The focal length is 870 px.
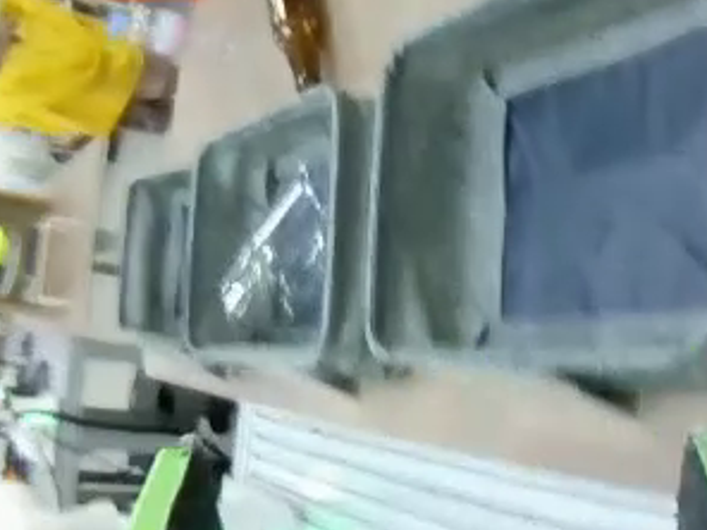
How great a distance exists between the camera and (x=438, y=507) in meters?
0.855

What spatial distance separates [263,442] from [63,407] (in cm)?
143.8

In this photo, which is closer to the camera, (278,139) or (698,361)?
(698,361)

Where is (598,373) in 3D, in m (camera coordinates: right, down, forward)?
(0.122, 0.055, 0.422)

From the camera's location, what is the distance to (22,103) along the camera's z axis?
263.6 centimetres

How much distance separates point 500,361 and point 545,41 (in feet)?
0.723

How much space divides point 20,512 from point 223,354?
38.8 cm

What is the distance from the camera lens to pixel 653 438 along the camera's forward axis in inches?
18.05

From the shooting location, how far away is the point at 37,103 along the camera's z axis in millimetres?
2654

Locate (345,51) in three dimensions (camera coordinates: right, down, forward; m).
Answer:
(-0.010, -0.213, 0.849)

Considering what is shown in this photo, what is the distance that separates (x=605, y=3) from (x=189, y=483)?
1.426 feet

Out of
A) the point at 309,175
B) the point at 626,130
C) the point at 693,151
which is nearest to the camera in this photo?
the point at 693,151

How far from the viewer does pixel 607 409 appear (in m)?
0.478

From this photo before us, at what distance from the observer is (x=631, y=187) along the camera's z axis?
1.600ft

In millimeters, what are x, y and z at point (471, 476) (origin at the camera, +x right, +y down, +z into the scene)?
(112, 204, 813)

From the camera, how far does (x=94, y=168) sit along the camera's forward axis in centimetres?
256.0

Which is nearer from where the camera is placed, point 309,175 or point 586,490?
point 586,490

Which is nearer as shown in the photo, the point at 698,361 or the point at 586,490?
the point at 698,361

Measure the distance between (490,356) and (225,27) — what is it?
2.776 feet

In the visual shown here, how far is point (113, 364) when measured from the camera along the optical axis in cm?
272.5

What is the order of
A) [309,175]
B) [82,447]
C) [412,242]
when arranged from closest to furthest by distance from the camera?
[412,242]
[309,175]
[82,447]

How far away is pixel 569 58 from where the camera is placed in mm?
539

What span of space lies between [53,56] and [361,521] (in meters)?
2.128
